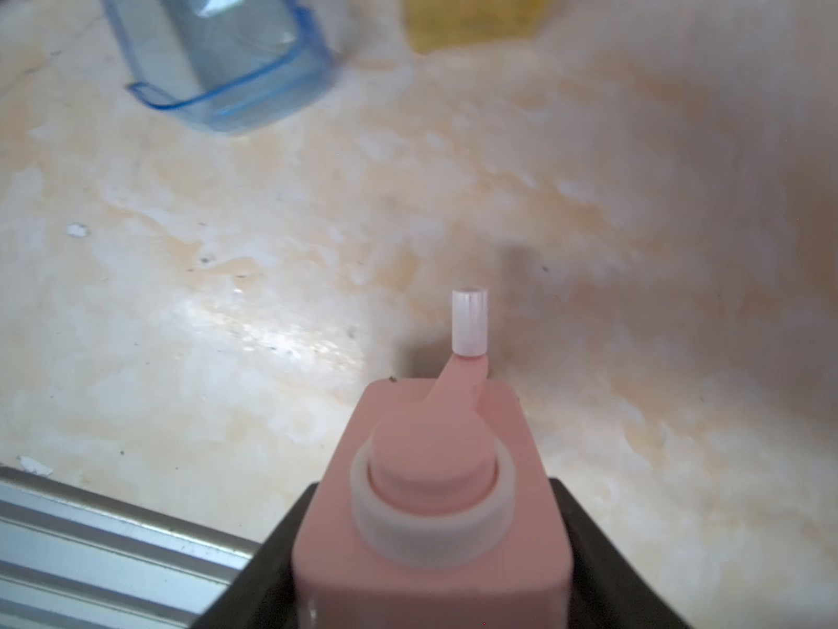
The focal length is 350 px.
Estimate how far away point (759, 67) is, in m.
0.136
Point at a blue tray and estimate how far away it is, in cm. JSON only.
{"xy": [229, 70], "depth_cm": 13.0}
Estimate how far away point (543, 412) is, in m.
0.161
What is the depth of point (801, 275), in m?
0.152
